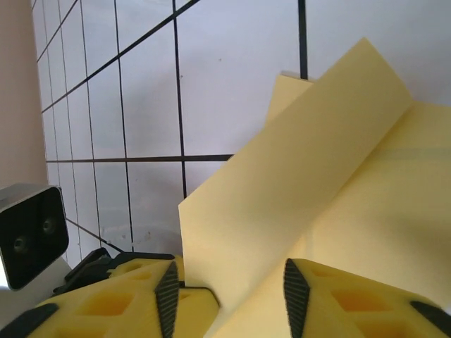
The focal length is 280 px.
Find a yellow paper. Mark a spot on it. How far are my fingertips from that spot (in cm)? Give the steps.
Where the fingertips would meet: at (231, 274), depth ≈ 9.3 cm
Yellow paper: at (244, 217), depth ≈ 11.8 cm
Forward = object depth − fingertip depth = 11.8 − 9.3 = 2.5 cm
Right of the fingertips ≈ 0.6 cm
Down from the fingertips ≈ -1.5 cm
Distance = √(forward² + right² + down²) = √(2.5² + 0.6² + (-1.5)²) = 3.0 cm
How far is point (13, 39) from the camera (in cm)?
56.0
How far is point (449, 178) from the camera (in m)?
0.089
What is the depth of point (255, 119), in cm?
14.6
